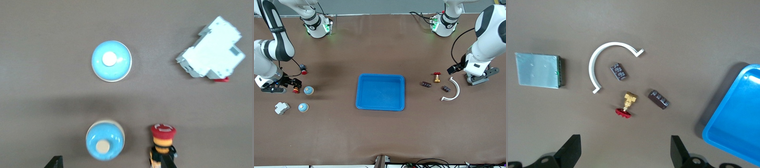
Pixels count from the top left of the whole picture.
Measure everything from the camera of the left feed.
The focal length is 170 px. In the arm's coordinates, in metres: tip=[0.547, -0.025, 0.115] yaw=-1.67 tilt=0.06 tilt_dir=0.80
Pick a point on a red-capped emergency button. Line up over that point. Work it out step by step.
Red-capped emergency button: pixel (162, 142)
Going straight down, the gripper lands at: (117, 131)
Gap right in the picture ≈ 0.067 m
Gap up in the picture ≈ -0.015 m
Picture right, in the arm's axes = (cos(yaw), sin(yaw)) = (cos(-1.67), sin(-1.67)) = (-0.099, -0.995)
Picture up, in the arm's axes = (-sin(yaw), cos(yaw)) = (0.995, -0.099)
Move = gap right × picture right + gap up × picture up = 0.067 × (-0.099, -0.995) + (-0.015) × (0.995, -0.099) = (-0.022, -0.065) m
New position = tip + move = (0.547, -0.025) + (-0.022, -0.065) = (0.525, -0.090) m
Length of the move = √((-0.022)² + (-0.065)²) = 0.069 m
Lined up before moving (within 0.02 m)? 0.069 ≥ 0.02, so no
